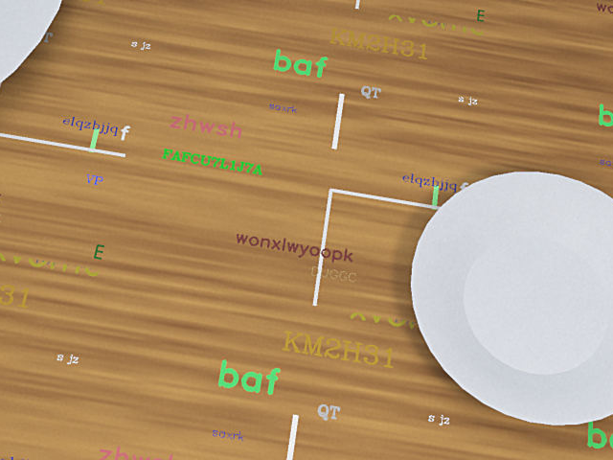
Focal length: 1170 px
Question: Work out how far the plate at x=544, y=298 is from the spot at pixel x=46, y=110.
Answer: Looks like 0.290 meters.

Question: What distance separates the spot at pixel x=511, y=219 from the spot at pixel x=442, y=310?
Answer: Somewhere around 0.070 meters.

Question: In the actual world, the spot at pixel x=582, y=372 is how far from the spot at pixel x=582, y=117?
Answer: Roughly 0.157 meters in a straight line.

